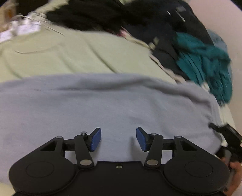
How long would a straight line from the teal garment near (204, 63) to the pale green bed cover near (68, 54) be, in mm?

554 millimetres

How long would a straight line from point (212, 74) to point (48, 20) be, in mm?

840 millimetres

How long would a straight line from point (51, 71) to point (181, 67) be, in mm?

459 millimetres

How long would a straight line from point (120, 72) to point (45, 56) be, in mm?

220 millimetres

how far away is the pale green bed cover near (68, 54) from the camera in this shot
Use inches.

10.7 inches

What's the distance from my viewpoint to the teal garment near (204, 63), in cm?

38.9 centimetres

